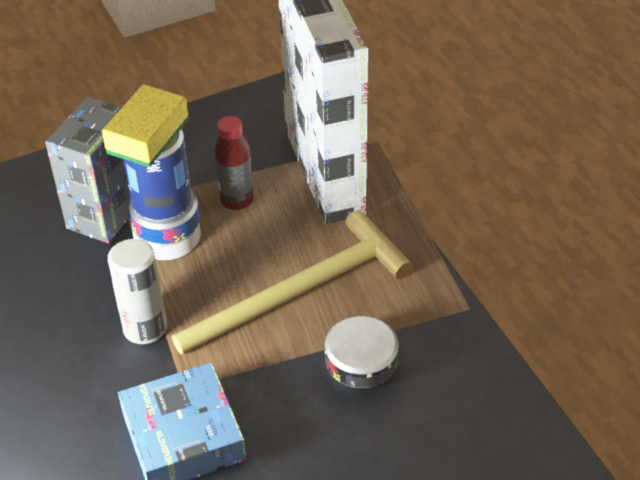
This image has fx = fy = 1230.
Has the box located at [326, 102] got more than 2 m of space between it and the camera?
no
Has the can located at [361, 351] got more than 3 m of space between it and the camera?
no
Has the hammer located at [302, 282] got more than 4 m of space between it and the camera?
no
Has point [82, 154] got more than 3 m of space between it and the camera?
no
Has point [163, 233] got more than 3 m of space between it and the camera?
no
